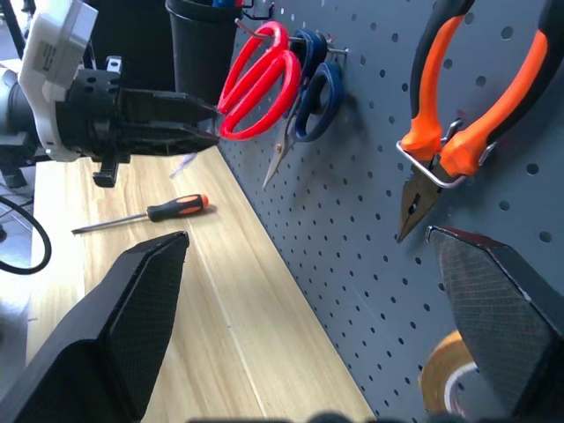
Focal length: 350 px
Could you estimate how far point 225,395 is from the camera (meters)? about 0.328 m
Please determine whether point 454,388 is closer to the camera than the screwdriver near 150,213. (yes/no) yes
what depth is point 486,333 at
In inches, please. about 3.1 in
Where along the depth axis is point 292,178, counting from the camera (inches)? about 15.6 in
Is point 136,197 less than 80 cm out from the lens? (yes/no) yes
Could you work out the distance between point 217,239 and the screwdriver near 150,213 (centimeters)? about 9.9 cm
